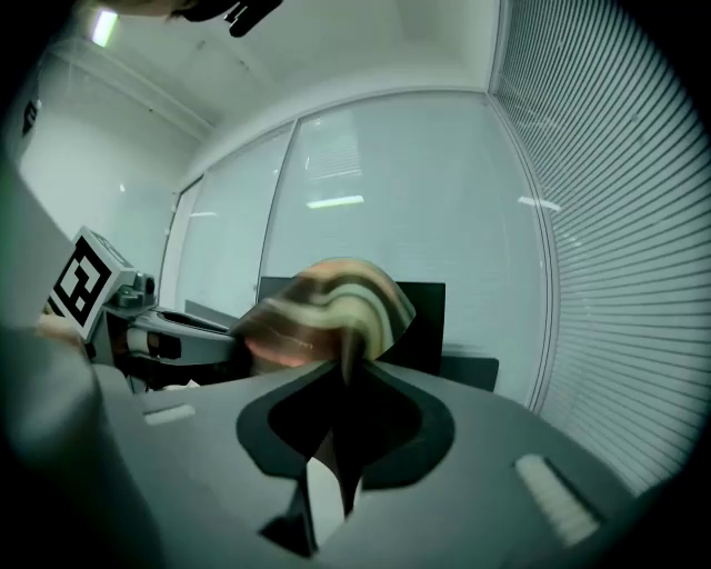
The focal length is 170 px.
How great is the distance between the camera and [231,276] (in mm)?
813

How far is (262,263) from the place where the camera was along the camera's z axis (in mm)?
746

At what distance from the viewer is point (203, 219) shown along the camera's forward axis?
40.78 inches

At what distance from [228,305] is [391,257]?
88.5cm

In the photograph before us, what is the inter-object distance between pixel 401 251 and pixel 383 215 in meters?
0.16

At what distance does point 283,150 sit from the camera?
816 mm

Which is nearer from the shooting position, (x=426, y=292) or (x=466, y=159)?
(x=426, y=292)

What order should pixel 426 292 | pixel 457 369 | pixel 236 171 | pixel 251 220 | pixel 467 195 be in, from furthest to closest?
pixel 236 171 > pixel 251 220 > pixel 467 195 > pixel 457 369 > pixel 426 292

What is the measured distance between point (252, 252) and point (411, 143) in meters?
0.91

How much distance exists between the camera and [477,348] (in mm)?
446

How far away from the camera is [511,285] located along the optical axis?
0.43 m

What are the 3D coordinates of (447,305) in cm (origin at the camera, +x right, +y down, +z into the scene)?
(29.5, 7.4, 49.4)

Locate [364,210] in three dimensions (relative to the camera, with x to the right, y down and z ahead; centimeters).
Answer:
(3.9, -27.4, 61.6)

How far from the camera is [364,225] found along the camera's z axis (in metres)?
0.61

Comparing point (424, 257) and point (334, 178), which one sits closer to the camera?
point (424, 257)

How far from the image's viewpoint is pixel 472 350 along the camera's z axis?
17.72 inches

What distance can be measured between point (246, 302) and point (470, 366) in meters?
0.96

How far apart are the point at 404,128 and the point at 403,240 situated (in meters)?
0.58

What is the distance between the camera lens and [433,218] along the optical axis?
1.753ft

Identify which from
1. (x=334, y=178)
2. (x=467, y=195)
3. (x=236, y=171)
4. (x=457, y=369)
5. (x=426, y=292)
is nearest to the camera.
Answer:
(x=426, y=292)

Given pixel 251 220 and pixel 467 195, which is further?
pixel 251 220

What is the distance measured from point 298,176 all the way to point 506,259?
0.97 metres

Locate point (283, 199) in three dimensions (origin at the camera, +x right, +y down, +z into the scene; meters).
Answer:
(-0.356, -0.415, 0.760)
